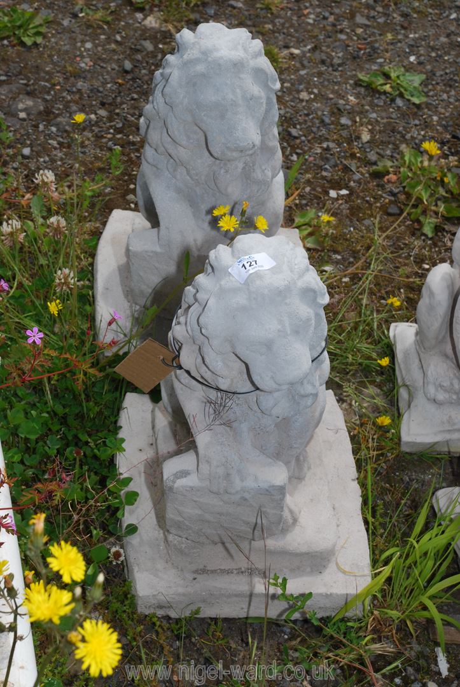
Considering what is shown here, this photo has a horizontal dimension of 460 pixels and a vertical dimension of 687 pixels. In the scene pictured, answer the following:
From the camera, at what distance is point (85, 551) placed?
2564 mm

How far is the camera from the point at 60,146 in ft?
13.0

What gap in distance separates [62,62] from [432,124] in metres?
2.18

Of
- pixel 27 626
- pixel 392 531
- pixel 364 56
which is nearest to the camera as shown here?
pixel 27 626

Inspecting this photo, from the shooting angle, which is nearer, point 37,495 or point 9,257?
point 37,495

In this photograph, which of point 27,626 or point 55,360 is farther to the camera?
point 55,360

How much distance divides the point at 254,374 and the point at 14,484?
1170 millimetres

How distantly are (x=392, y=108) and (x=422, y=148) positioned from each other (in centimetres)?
36

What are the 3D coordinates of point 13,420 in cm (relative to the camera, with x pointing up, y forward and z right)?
(-27, 266, -76)

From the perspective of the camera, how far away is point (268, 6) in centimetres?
486

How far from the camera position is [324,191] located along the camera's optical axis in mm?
3984

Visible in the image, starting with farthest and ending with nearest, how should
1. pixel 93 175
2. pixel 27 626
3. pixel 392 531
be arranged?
pixel 93 175, pixel 392 531, pixel 27 626

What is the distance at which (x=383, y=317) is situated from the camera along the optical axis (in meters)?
3.42

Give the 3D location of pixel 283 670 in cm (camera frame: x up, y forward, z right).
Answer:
(-105, 243, 17)

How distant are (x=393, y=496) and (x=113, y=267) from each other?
4.69ft

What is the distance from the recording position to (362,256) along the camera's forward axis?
3.69m

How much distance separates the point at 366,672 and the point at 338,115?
3077 mm

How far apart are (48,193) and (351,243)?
58.2 inches

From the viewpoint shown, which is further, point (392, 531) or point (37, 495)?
point (392, 531)

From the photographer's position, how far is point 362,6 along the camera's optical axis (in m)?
5.04

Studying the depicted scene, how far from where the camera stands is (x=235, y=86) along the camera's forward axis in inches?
89.1

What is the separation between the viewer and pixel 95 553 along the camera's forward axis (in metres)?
2.44

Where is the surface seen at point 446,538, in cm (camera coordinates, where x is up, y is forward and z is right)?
(-65, 252, 72)
